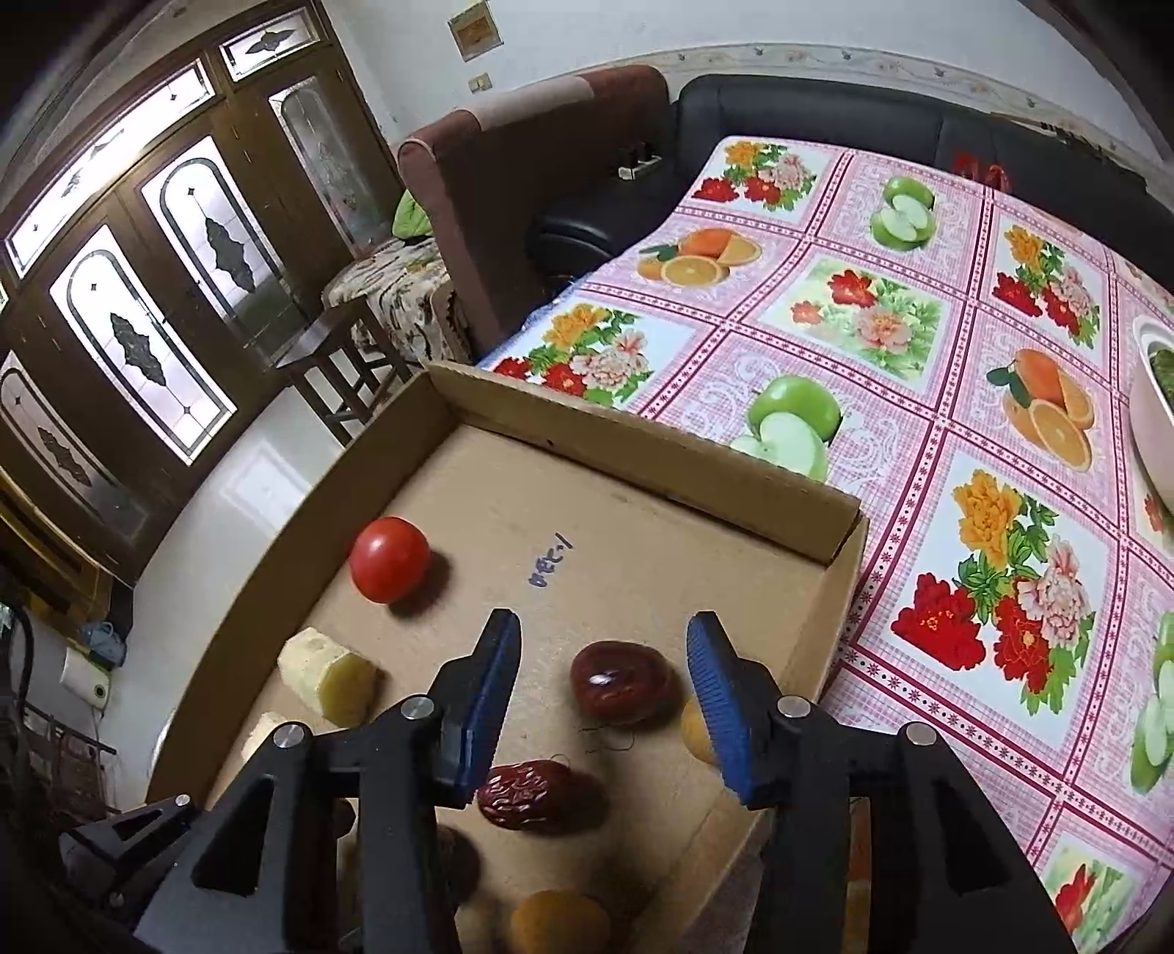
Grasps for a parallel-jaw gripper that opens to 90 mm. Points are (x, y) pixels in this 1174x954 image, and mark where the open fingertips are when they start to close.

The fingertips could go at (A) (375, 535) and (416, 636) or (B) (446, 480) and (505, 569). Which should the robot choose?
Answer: A

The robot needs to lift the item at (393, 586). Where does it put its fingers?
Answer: [[361, 608], [448, 536]]

